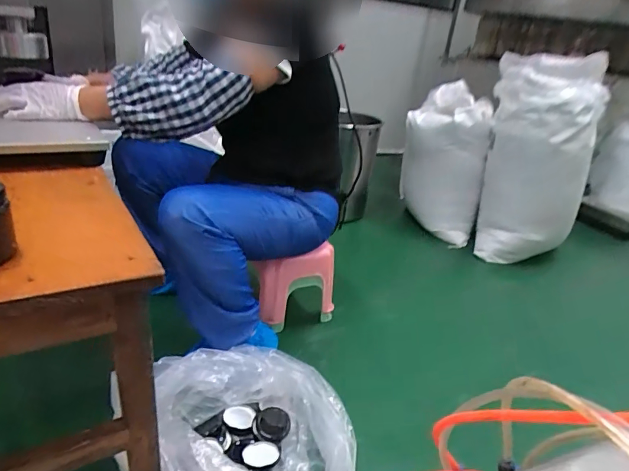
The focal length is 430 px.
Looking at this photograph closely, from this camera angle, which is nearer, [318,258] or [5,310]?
[5,310]

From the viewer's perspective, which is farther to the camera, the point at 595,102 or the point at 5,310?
the point at 595,102

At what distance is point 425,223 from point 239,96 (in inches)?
43.15

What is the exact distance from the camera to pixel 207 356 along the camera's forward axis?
2.656 feet

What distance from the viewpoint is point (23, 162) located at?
582mm

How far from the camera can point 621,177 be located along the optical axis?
5.823 ft

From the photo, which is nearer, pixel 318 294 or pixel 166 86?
pixel 166 86

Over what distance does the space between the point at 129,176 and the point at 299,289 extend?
49.6 cm

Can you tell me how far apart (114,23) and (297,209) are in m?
1.38

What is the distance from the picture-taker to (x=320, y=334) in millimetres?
1090

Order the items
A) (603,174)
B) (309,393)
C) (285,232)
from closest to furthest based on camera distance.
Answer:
(309,393) → (285,232) → (603,174)

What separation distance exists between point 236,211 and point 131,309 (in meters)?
0.41

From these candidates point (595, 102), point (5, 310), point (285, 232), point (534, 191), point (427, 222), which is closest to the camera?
point (5, 310)

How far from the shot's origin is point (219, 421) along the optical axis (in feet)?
2.62

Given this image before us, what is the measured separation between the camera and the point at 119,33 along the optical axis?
175.0 centimetres

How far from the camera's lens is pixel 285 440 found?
0.78 m

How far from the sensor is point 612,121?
1.82 meters

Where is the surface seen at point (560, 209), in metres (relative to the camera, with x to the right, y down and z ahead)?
(0.818, -0.085, 1.481)

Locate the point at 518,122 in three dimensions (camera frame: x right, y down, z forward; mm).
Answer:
(620, -345, 1352)

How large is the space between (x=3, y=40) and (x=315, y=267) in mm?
753

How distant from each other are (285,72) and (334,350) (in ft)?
2.12

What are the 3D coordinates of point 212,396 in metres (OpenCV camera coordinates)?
(-0.193, 0.306, 0.810)

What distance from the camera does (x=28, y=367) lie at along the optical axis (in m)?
0.79
